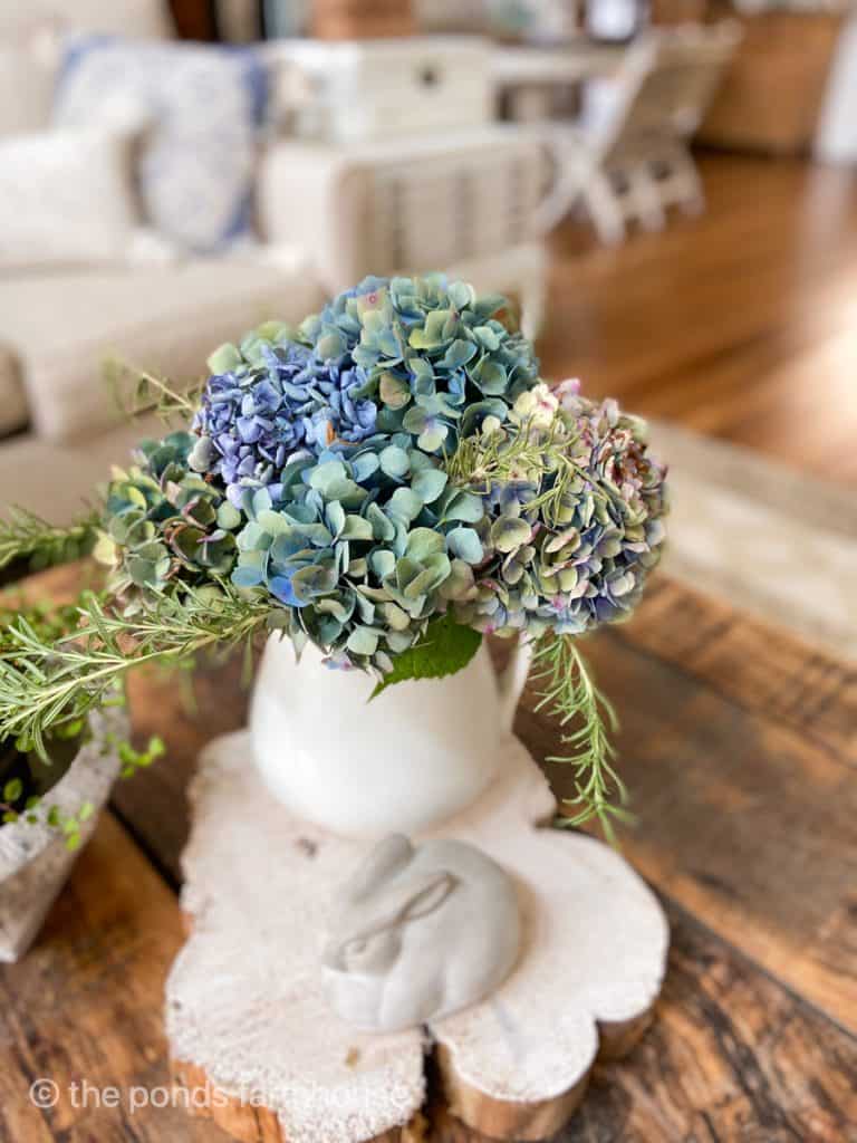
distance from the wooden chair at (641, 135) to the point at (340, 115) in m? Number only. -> 1.73
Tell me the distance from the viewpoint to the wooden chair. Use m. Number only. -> 3.85
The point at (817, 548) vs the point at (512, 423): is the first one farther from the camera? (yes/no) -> Yes
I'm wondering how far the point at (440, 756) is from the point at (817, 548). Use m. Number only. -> 1.32
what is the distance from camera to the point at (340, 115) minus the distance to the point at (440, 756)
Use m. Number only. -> 1.36
